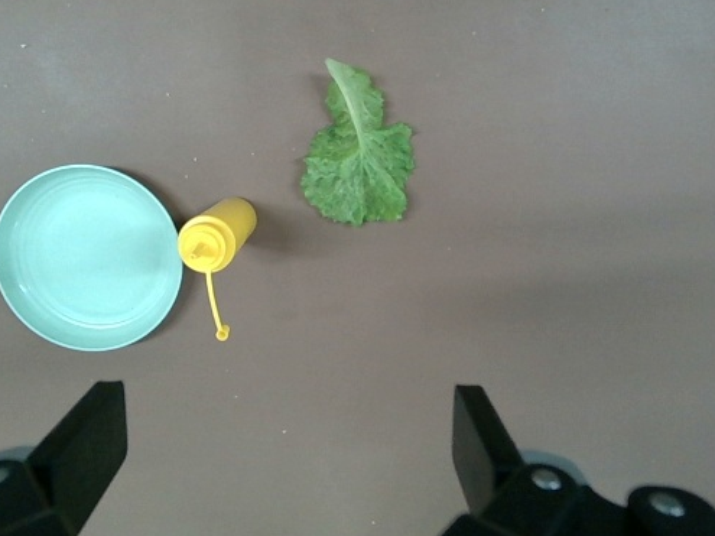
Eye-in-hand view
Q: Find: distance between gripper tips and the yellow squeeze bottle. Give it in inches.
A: 11.4
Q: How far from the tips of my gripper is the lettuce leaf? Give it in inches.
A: 16.4
